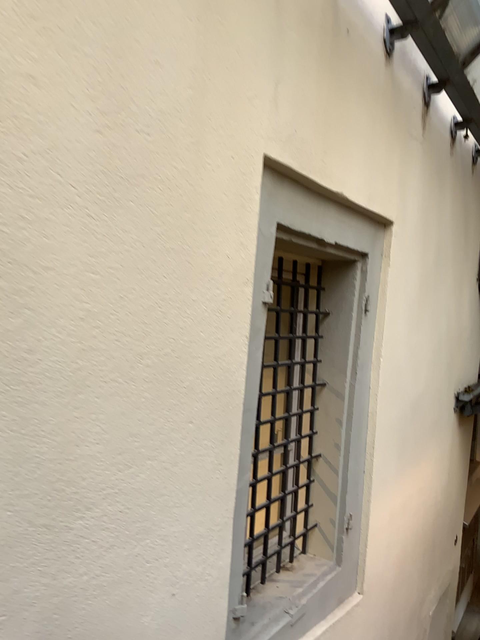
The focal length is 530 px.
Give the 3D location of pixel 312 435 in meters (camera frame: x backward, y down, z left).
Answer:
(-2.39, 0.52, -0.32)

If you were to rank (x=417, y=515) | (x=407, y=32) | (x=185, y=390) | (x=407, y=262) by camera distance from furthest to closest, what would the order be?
(x=417, y=515) → (x=407, y=262) → (x=407, y=32) → (x=185, y=390)

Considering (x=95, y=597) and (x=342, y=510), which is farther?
(x=342, y=510)

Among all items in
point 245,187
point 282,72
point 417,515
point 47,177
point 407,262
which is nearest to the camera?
point 47,177

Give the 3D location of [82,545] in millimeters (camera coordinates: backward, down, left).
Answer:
(-1033, 440, 307)

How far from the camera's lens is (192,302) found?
1.26 m

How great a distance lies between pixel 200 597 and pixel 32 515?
0.67m

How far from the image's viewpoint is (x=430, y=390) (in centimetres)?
325

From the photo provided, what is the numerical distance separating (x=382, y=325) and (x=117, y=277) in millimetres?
1733

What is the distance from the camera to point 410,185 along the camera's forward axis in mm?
2641

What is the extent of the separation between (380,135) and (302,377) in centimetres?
108

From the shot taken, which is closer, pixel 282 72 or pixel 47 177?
pixel 47 177

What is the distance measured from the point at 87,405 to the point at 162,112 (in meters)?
0.62

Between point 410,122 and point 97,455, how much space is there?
2.24 m

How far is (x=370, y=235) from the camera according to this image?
2.34 m

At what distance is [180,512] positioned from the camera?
4.25 feet

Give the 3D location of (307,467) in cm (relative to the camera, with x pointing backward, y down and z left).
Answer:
(-240, 67, -30)

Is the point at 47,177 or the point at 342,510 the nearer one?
the point at 47,177

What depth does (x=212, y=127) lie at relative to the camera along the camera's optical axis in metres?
1.27

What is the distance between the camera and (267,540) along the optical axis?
2.09 meters

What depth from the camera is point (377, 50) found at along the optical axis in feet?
6.99

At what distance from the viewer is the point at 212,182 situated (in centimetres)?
129

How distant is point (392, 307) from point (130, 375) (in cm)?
175
